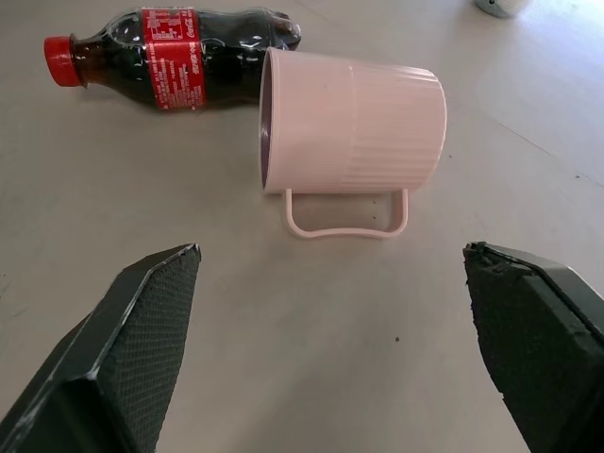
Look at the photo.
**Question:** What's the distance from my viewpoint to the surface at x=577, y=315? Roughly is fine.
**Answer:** 6 centimetres.

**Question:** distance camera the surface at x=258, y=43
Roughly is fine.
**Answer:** 25 centimetres.

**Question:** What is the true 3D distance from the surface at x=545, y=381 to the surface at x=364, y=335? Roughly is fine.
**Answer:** 13 centimetres.

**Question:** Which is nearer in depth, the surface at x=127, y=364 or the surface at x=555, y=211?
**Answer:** The surface at x=127, y=364.

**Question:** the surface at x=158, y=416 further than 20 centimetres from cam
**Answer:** No.

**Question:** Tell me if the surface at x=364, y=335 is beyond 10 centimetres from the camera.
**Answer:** Yes.

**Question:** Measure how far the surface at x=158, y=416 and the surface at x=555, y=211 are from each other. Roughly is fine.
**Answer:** 30 centimetres.

